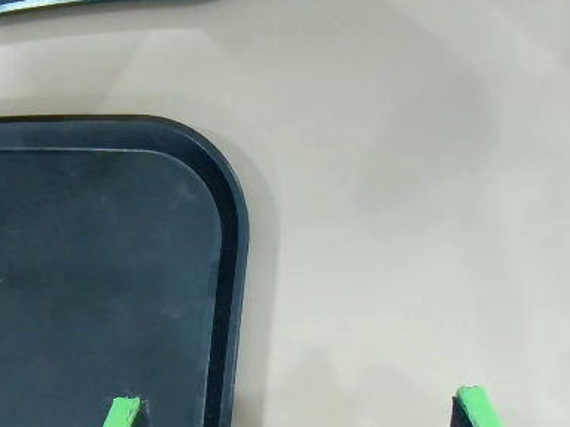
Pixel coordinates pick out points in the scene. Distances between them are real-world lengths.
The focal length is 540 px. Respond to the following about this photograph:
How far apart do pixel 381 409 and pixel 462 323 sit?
0.175 ft

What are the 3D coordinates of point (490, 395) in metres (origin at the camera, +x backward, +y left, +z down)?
(-0.223, -0.093, 0.081)

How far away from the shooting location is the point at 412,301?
0.775 ft

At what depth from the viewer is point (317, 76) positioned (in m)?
0.266

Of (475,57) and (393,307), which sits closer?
(393,307)

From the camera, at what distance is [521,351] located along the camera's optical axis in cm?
22.6

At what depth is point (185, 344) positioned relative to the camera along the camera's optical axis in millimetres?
236

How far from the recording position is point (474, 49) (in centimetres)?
26.5

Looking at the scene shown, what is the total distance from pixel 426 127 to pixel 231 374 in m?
0.148

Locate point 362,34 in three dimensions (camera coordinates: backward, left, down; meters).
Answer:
(-0.271, -0.040, -0.094)

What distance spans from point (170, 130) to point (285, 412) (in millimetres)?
142

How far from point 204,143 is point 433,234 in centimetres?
11.4

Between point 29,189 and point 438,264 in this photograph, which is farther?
point 29,189

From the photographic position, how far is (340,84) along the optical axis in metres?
0.264

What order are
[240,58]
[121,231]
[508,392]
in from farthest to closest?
[240,58]
[121,231]
[508,392]

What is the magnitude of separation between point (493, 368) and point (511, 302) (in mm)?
32

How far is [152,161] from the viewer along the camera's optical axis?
26.0 cm

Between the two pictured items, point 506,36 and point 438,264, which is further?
point 506,36

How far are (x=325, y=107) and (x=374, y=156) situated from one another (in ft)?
0.114

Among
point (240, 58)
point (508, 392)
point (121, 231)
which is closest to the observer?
point (508, 392)

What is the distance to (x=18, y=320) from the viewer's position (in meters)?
0.245

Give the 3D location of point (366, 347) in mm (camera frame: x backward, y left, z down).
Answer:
(-233, -36, 59)

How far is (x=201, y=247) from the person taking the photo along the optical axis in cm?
24.7
